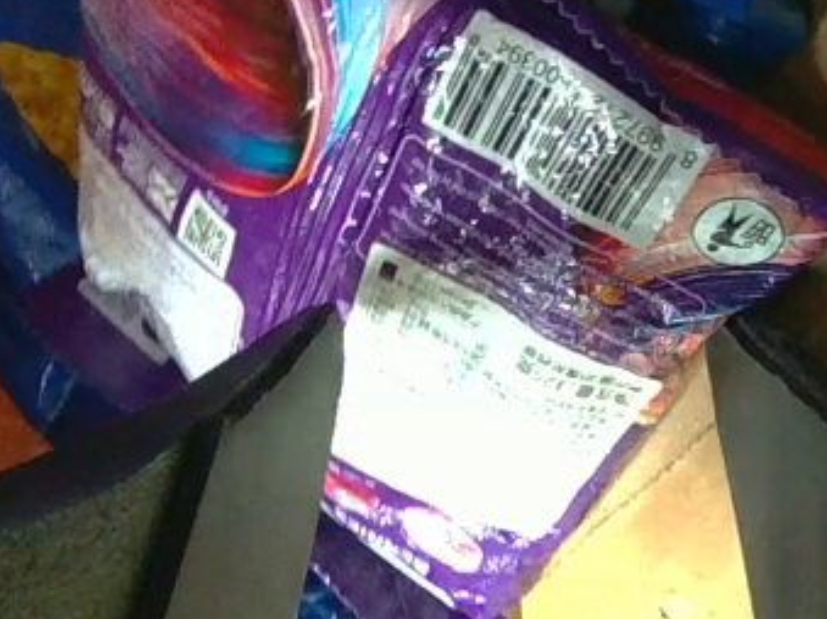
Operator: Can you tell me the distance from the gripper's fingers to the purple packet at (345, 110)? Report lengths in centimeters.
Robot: 4.1
